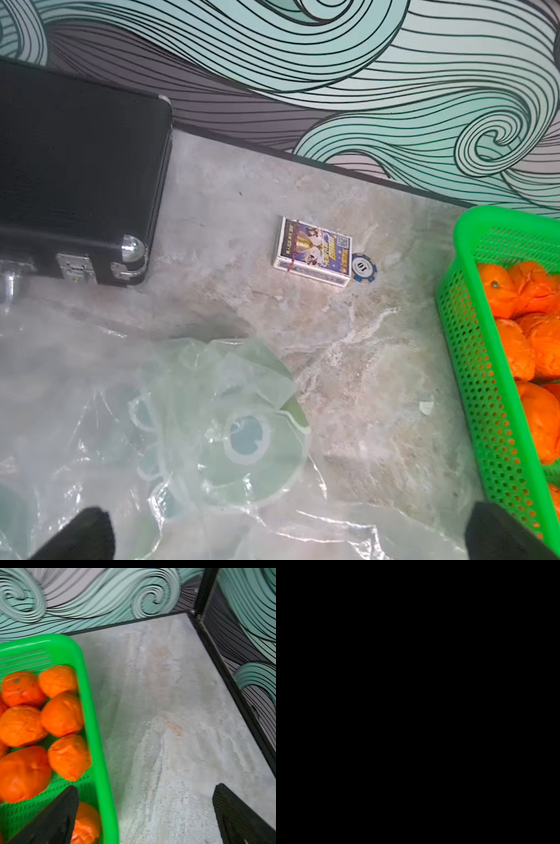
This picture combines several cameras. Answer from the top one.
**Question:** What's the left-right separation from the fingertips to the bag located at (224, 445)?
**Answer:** Left 6 cm.

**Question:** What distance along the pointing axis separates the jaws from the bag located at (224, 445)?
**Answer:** Roughly 17 cm.

